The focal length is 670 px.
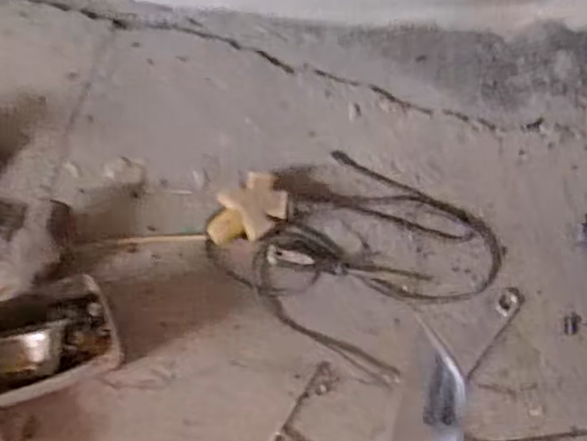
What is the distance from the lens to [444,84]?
105.1 centimetres

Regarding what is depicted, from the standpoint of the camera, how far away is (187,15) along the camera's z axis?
3.393 feet

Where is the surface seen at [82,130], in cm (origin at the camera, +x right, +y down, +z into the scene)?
(-31.1, -13.2, 96.8)

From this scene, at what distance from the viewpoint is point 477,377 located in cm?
91.6

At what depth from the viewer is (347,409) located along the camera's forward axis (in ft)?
2.837

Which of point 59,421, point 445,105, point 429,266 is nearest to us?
point 59,421

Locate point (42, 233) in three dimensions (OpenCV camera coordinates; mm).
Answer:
(-325, 17, 845)

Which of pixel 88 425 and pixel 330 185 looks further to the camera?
pixel 330 185

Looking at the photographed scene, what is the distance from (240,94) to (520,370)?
555mm

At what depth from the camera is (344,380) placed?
0.877 meters

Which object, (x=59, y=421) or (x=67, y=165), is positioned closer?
(x=59, y=421)

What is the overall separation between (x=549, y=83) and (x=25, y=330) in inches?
33.29

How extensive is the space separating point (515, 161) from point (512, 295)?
8.03 inches

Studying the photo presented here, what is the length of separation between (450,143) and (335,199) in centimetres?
20.6

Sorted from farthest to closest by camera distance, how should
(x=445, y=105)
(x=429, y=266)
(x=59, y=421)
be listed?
1. (x=445, y=105)
2. (x=429, y=266)
3. (x=59, y=421)

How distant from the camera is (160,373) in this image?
86.8 cm

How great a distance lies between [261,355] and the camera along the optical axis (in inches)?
34.62

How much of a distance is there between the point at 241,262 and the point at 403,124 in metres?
0.327

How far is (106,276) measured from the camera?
87.7 centimetres

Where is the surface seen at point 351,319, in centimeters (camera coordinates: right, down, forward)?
(7.7, 13.2, 90.9)

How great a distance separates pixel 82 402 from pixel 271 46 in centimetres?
58.9

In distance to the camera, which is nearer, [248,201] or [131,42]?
[248,201]

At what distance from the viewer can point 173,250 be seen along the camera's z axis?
91.1cm
